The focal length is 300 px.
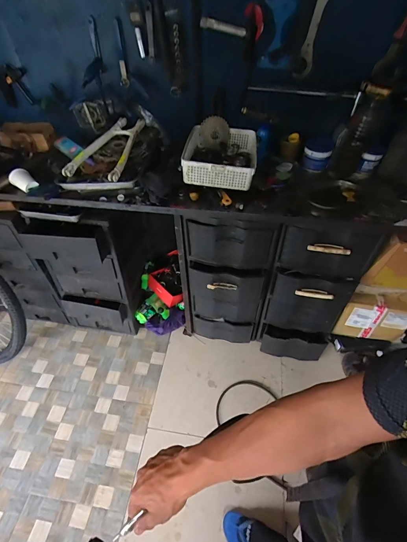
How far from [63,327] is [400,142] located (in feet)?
5.929

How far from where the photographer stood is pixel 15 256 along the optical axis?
4.353 ft

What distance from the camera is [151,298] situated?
1.665 metres

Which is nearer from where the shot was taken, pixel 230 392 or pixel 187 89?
pixel 187 89

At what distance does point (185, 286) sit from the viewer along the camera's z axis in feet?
4.361

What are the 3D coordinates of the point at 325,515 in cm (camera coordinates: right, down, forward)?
(18.0, 36.0, 43.9)

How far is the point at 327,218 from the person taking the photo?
975 mm

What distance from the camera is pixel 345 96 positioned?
105.1 cm

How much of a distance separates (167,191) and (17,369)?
1255 mm

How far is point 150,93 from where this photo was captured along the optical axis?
1128 millimetres

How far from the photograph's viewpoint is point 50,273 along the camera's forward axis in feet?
4.534

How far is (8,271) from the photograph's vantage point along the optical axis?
4.594 feet

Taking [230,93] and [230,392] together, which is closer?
[230,93]

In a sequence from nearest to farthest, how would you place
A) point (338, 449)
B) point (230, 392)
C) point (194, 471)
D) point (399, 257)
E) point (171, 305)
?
point (338, 449) → point (194, 471) → point (399, 257) → point (230, 392) → point (171, 305)

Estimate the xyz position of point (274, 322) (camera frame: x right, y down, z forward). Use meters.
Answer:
(0.346, 0.249, 1.443)

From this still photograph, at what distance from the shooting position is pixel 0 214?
117.1 centimetres

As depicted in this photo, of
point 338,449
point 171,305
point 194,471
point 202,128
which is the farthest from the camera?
point 171,305

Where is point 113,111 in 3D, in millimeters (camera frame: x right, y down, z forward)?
(-347, -616, 1152)

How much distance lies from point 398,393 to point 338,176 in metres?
1.065

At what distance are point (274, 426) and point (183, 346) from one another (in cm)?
122.4

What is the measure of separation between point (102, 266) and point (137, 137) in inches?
21.73

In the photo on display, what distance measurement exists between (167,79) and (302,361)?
54.22 inches

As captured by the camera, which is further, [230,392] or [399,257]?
[230,392]
